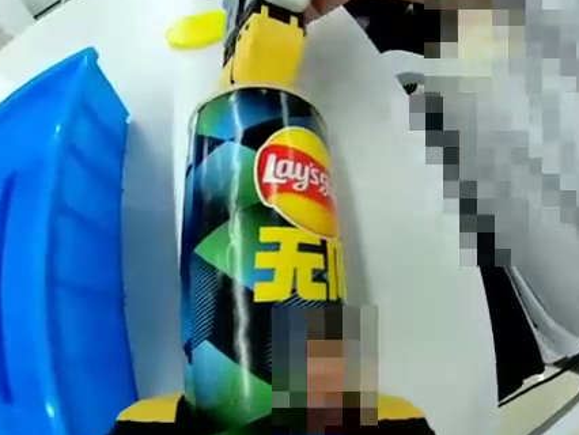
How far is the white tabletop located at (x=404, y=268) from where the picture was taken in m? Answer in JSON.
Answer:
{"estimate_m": 0.151}
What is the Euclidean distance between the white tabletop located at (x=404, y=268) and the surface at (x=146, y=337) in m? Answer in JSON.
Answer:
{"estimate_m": 0.151}
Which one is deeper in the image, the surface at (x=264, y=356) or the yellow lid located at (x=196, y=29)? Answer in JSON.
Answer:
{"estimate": "yellow lid located at (x=196, y=29)"}
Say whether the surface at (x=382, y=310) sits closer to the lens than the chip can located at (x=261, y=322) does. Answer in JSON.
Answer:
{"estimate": false}
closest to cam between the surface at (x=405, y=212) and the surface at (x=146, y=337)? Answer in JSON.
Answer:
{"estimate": "surface at (x=146, y=337)"}
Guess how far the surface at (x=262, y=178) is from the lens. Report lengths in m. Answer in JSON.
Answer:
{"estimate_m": 0.096}
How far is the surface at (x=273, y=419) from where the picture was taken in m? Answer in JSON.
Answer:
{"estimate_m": 0.066}
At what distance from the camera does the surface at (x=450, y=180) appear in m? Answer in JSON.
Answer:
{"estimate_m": 0.173}
